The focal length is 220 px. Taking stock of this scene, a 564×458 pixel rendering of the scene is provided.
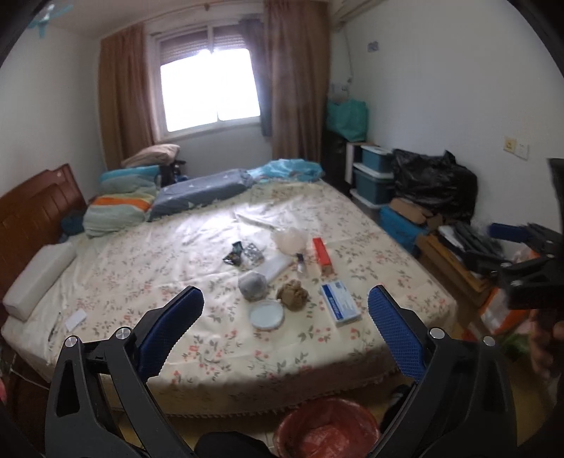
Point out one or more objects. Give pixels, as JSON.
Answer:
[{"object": "red bin", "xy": [326, 430]}]

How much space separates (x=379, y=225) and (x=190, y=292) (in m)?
1.832

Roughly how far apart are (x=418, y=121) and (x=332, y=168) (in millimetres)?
1028

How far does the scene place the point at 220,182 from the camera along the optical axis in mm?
1284

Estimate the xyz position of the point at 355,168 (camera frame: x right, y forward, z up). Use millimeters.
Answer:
(704, 1883, 566)

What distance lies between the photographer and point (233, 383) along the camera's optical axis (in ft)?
1.228

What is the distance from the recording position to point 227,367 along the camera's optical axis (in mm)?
398

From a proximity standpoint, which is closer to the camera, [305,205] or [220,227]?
[220,227]

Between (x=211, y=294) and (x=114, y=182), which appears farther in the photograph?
(x=114, y=182)

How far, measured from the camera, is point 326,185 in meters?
1.274

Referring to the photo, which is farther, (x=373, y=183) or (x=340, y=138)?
(x=340, y=138)

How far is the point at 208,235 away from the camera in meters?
0.911

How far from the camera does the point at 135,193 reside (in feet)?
4.127

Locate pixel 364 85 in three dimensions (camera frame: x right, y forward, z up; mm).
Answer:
(858, 1727, 1470)

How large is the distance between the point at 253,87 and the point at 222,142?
74.1cm

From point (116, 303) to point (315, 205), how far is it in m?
0.960

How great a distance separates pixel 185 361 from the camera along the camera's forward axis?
403mm

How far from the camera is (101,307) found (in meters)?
0.538
